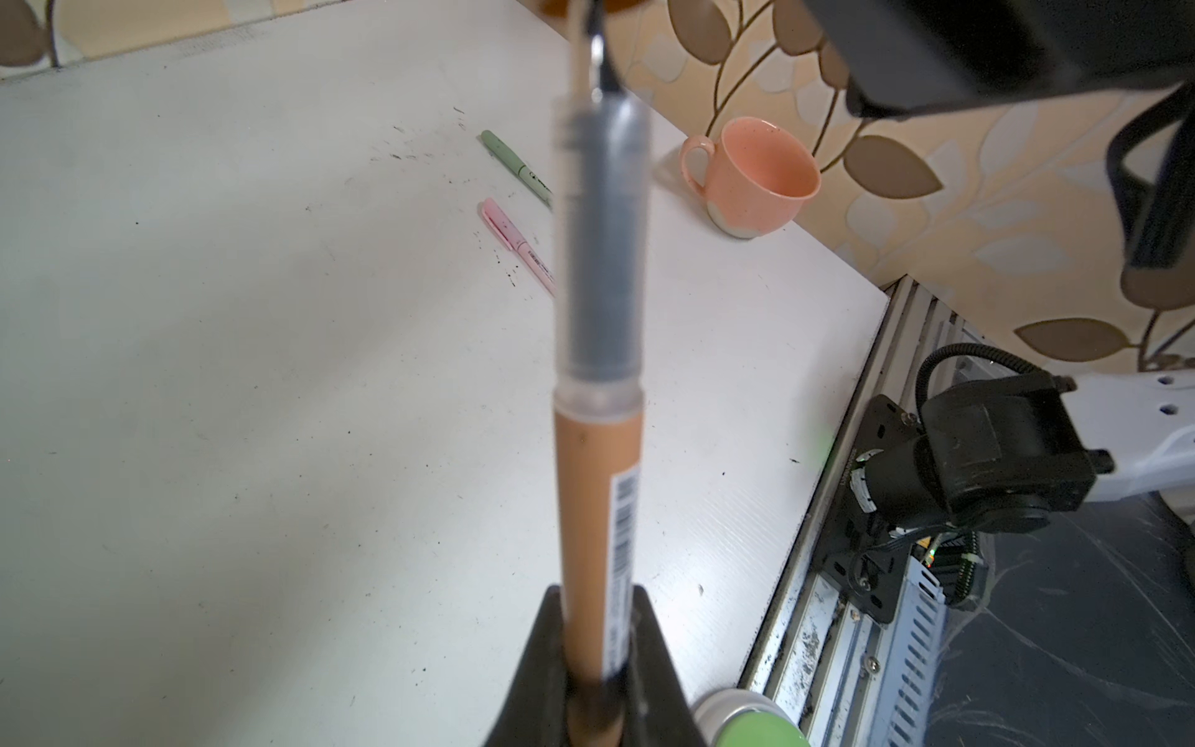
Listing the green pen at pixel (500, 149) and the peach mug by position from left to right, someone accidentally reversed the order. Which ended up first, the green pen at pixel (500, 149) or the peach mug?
the peach mug
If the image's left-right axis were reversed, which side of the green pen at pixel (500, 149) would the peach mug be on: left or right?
left
